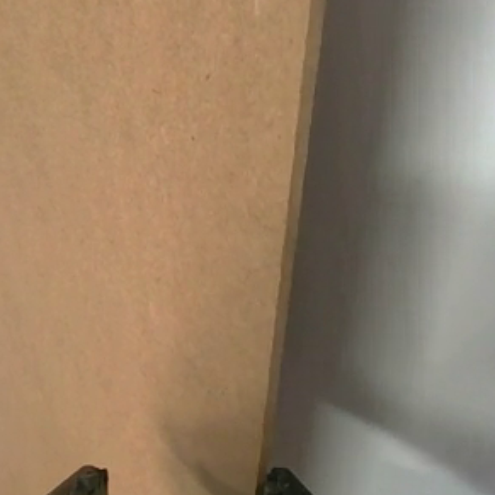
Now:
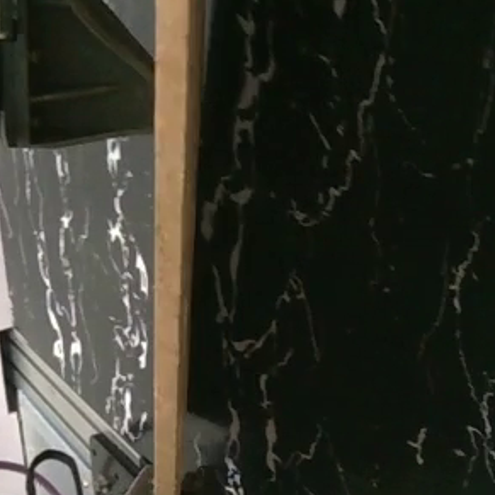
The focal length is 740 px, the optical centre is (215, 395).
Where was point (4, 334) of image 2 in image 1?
out of view
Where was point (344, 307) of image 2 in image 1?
hidden
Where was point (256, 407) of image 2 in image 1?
hidden
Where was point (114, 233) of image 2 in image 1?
out of view
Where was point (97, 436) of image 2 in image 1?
out of view
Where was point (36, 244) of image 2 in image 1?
out of view
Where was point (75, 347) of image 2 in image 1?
out of view
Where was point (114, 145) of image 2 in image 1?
out of view
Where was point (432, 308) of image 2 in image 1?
hidden
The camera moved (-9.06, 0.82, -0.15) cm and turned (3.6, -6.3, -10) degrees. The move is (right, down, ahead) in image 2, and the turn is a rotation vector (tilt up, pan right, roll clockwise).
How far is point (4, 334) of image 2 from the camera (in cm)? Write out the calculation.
Match in image 1: out of view, so can't triangulate
Depth by eye ≈ 73.9 cm
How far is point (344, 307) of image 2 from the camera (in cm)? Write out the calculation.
Match in image 1: hidden, so can't triangulate
Depth by eye ≈ 29.9 cm
